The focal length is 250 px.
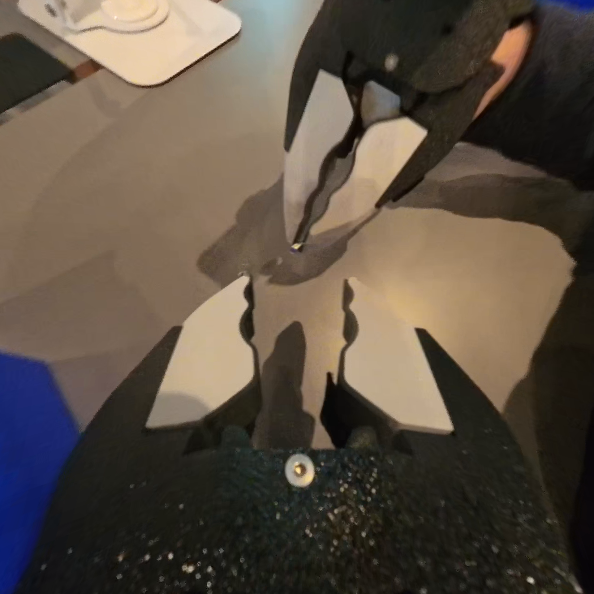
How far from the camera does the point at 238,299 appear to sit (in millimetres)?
108

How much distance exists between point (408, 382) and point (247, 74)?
365 mm

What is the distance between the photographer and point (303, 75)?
13.0 cm

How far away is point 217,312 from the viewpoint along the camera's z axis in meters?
0.10

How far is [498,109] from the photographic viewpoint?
17.4 centimetres

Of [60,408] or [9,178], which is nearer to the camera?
[60,408]

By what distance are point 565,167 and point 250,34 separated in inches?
14.57

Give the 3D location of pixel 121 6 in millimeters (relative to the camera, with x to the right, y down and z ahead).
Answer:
(-205, -339, 291)

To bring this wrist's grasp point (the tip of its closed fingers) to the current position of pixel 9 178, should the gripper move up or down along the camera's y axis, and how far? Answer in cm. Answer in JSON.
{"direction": "up", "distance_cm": 9.6}

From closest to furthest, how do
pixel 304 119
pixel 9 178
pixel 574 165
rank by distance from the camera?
pixel 304 119 < pixel 574 165 < pixel 9 178

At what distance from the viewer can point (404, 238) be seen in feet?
0.76

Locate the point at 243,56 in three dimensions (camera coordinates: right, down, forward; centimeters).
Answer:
(-6.4, -28.7, 29.7)

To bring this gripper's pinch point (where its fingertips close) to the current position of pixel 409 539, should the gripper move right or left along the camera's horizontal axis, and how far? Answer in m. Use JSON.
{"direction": "right", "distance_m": 0.018}

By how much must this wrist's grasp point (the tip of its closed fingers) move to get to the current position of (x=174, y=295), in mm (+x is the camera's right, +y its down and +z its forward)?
(-98, 8, 55)

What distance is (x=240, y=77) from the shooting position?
284 mm

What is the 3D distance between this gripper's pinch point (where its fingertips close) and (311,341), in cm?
6.8

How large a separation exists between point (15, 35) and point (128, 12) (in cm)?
12.6

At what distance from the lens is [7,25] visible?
0.28m

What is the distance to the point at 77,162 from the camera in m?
0.23

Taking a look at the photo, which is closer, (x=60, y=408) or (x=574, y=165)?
(x=60, y=408)

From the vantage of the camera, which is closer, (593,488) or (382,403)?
(382,403)

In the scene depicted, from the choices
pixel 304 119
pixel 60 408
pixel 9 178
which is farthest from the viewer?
pixel 9 178

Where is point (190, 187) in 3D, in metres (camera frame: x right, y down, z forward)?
(-0.100, -0.102, 0.233)

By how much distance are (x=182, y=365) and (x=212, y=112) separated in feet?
0.96

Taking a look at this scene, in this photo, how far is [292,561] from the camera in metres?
0.04

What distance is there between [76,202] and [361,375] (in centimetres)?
27.8

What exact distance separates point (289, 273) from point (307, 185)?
0.08m
